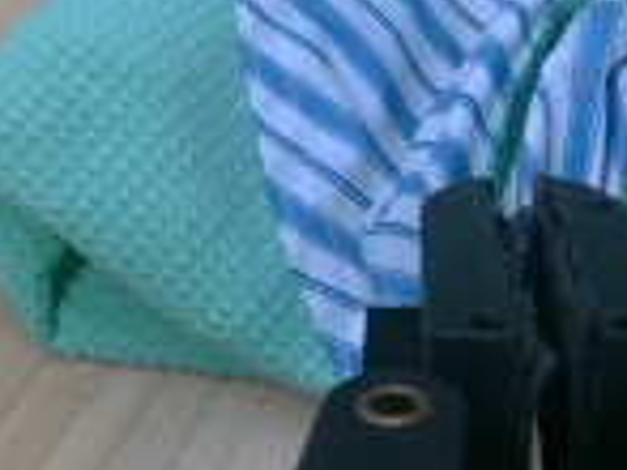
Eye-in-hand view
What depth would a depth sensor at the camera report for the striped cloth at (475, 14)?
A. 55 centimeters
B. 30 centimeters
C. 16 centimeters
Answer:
C. 16 centimeters
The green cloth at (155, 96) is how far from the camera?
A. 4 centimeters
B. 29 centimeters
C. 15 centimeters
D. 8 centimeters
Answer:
C. 15 centimeters
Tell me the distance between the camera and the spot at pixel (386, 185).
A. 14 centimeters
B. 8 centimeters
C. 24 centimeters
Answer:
A. 14 centimeters
